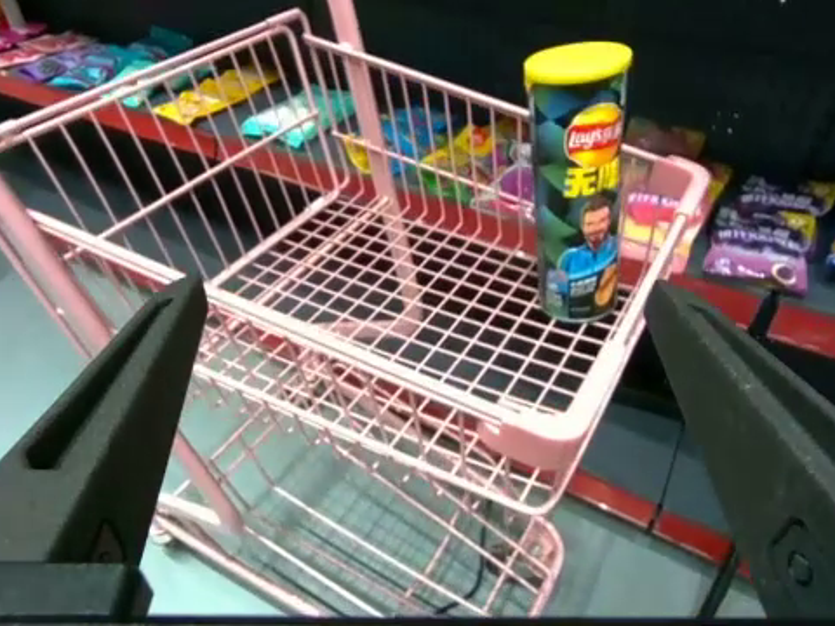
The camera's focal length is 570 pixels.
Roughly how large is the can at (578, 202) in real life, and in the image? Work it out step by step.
Real size ~ 20.6 cm
Edge pixels: (578, 44), (578, 320)
Size in pixels = 320 - 44 = 276 px
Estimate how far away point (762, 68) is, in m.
0.75
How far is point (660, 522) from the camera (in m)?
0.89
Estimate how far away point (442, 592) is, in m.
0.87
